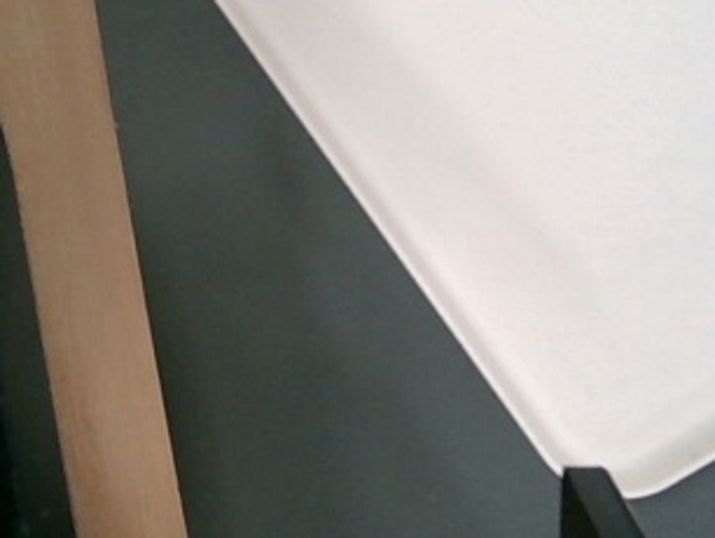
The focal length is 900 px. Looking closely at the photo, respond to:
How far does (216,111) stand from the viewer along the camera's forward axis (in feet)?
1.321

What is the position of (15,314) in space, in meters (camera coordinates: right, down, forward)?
(-0.049, 0.006, 0.130)

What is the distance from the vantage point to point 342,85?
384mm

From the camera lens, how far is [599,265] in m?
0.370

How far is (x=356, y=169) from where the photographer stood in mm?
389

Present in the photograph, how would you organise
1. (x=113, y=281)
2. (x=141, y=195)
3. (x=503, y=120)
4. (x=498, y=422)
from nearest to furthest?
1. (x=113, y=281)
2. (x=503, y=120)
3. (x=498, y=422)
4. (x=141, y=195)

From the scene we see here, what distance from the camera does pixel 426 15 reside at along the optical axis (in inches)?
14.58

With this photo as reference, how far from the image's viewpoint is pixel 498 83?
368 mm

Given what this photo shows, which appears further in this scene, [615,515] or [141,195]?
[141,195]

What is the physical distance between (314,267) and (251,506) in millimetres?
118

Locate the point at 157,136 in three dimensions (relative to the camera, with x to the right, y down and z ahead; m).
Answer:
(-0.093, -0.062, 0.412)

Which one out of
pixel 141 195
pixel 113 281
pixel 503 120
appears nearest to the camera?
pixel 113 281

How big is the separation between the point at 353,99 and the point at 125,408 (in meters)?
0.192

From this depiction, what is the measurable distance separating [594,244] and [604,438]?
81 millimetres

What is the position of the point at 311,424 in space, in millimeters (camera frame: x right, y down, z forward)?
(-21, 69, 417)

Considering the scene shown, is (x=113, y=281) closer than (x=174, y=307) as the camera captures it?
Yes

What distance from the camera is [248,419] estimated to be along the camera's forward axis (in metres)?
0.425

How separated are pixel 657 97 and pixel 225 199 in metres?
0.191

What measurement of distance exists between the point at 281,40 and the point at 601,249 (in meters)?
0.162

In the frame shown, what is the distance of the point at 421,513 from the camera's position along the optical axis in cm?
41.1

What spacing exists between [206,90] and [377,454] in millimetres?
181

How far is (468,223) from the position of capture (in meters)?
0.381

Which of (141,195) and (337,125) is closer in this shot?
(337,125)
